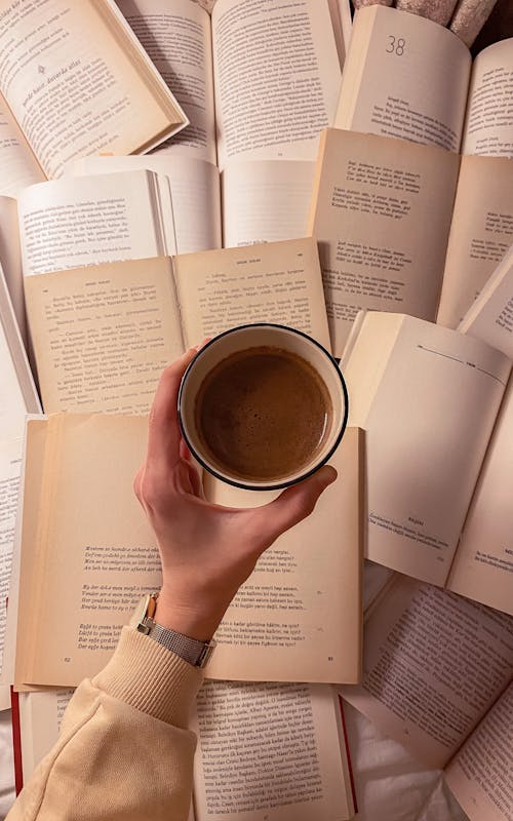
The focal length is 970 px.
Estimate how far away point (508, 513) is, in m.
0.725
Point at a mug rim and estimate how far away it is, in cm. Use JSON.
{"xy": [285, 480], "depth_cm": 55.7}
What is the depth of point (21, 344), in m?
0.779
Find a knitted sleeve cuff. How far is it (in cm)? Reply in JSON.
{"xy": [150, 678], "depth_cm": 59.5}
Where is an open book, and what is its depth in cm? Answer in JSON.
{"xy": [126, 564], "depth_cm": 73.4}
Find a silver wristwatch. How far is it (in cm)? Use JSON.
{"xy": [172, 636], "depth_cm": 60.2}
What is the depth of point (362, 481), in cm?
74.2
